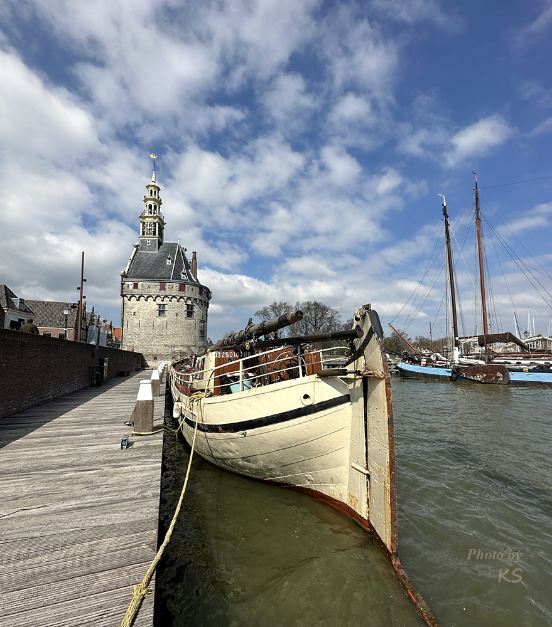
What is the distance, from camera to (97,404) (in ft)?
32.5

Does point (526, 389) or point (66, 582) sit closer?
point (66, 582)

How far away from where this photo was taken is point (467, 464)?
25.5ft

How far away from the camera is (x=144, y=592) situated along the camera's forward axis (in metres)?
2.44

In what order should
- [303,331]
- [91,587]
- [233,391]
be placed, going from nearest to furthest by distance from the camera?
[91,587]
[233,391]
[303,331]

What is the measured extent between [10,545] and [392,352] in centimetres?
1002

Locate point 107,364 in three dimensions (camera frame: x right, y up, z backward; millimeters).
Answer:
(-9527, -2897, -17219)

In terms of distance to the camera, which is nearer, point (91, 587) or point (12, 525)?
point (91, 587)

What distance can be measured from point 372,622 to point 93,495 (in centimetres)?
359

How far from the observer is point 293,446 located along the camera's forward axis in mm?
5316

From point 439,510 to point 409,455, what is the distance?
290cm

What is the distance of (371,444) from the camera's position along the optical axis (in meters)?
4.46

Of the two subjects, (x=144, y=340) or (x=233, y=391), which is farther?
(x=144, y=340)

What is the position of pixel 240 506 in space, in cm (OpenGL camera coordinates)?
(-66, -357, -560)

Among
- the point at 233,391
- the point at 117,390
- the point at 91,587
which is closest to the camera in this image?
the point at 91,587

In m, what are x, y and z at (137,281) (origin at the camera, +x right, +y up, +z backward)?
(-19.25, 4.51, -42.38)

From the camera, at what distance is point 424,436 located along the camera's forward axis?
10281 millimetres

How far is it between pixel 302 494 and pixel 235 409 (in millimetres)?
2108

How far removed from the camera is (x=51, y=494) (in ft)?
12.9

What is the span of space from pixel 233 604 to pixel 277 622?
22.3 inches

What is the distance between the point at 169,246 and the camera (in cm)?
4725

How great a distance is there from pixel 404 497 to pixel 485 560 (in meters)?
1.84

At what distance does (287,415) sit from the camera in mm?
5184
